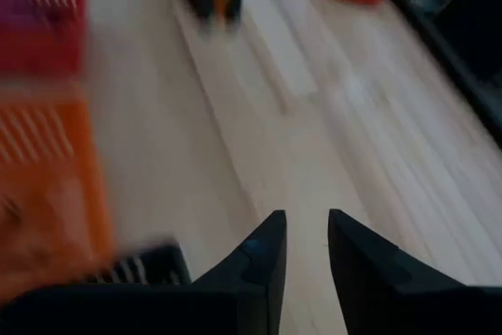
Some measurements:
(1) What's the remaining forward stroke to the orange tray at pixel (46,232)?
Solution: 7.5 cm more.
(2) How far do the fingertips need to slide left or right to match up with the orange tray at pixel (46,232)?
Solution: Roughly 16.5 cm to the left for the orange tray at pixel (46,232).
(3) Looking at this wrist-camera photo, should the end effector go up or down to be pointed right at the orange tray at pixel (46,232)?
Solution: Nudge it down.
